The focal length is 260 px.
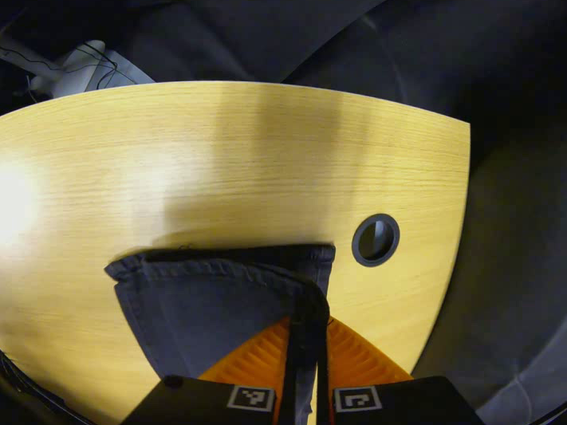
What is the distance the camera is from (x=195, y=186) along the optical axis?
0.20m

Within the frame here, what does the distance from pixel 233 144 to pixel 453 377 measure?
448 mm

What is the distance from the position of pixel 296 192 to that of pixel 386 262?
5.67 inches

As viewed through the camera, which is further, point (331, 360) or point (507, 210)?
point (507, 210)

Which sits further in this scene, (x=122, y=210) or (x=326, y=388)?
(x=122, y=210)

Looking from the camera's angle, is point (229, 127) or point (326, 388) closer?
point (326, 388)

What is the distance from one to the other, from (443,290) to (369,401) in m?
0.34

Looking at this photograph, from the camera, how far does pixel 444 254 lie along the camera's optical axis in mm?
295

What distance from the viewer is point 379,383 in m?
0.07

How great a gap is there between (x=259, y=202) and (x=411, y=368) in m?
0.45

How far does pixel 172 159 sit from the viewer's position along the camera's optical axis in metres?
0.19

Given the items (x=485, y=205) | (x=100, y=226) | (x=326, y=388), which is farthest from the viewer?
(x=485, y=205)

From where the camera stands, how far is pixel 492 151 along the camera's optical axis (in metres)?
0.23

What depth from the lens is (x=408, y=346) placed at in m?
0.33

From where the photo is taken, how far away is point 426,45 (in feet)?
0.90

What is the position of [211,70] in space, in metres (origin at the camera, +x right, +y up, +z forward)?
(-0.245, 0.508, 0.675)

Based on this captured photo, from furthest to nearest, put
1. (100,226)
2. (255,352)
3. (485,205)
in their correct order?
(485,205)
(100,226)
(255,352)

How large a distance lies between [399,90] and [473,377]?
1.779 feet

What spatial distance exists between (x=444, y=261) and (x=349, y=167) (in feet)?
0.71

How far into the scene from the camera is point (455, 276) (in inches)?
11.40

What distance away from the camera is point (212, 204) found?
205 millimetres

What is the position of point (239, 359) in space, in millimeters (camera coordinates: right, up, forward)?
(-22, -73, 95)

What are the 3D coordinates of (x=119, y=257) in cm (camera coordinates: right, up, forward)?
(-14.7, -4.3, 19.0)
